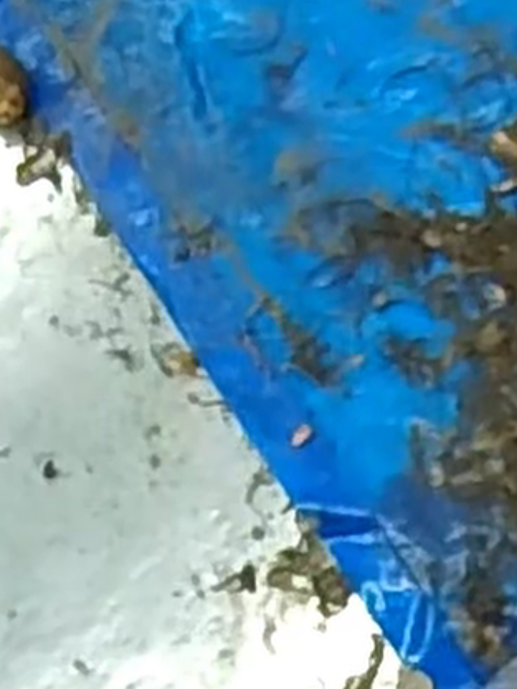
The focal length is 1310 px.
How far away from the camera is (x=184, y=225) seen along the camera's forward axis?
0.60 meters

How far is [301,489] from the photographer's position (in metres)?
0.57

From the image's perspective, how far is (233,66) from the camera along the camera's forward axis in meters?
0.61

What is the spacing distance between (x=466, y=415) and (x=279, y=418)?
82 mm

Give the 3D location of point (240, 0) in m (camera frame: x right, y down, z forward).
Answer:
(-0.008, -0.159, 0.614)

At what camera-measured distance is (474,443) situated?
560 mm

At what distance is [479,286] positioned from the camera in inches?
22.46

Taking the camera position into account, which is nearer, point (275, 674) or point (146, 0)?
point (275, 674)

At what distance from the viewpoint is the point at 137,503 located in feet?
1.93

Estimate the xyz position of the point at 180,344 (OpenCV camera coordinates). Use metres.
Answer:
(-0.035, 0.000, 0.594)

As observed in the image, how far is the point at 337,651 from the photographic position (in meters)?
0.56

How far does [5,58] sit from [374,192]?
178mm

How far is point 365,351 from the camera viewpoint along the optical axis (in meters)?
0.58

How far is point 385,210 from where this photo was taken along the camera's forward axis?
582mm

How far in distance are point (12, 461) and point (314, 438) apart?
0.14 meters

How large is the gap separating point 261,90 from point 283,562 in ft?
0.70

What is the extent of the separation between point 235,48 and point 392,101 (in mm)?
78

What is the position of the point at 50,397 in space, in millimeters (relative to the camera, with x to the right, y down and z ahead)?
(-95, 24, 601)

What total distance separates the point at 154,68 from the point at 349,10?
94mm
